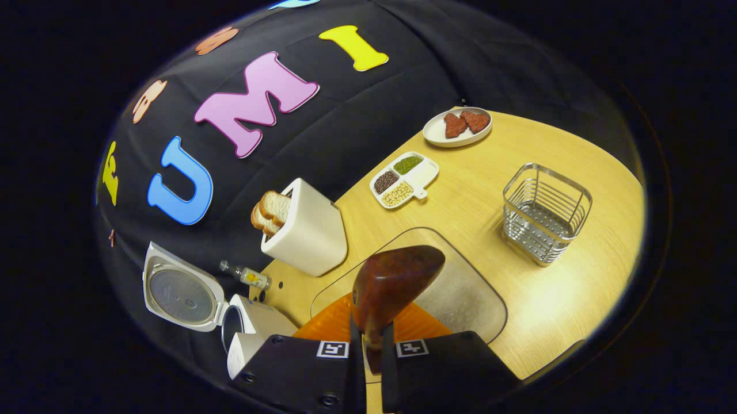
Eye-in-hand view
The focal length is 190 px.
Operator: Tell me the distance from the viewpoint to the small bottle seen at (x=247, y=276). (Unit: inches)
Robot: About 18.1in
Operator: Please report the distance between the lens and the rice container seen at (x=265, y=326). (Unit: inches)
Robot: About 8.5in
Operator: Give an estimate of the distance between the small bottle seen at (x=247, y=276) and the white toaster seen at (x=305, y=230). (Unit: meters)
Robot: About 0.359m
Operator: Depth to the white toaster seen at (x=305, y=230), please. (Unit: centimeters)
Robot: About 31.7cm
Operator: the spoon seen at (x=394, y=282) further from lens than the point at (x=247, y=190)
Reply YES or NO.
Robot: NO
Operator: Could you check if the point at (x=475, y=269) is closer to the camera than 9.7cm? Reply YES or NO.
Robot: NO
